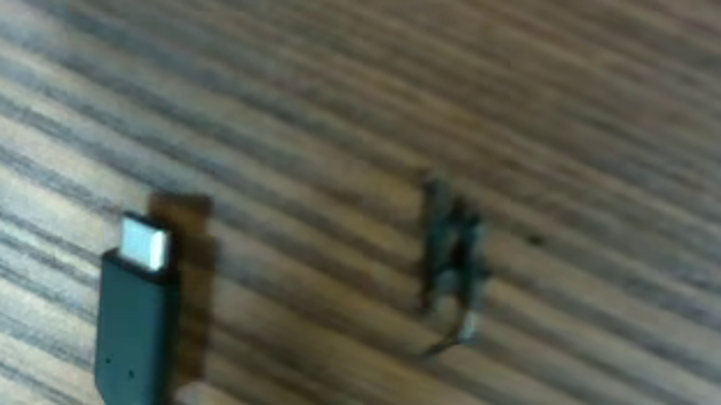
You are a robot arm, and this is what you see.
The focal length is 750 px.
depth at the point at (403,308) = 102 mm.
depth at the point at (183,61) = 96 mm.
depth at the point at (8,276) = 108 mm.
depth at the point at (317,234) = 100 mm.
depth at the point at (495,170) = 95 mm.
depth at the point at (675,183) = 94 mm.
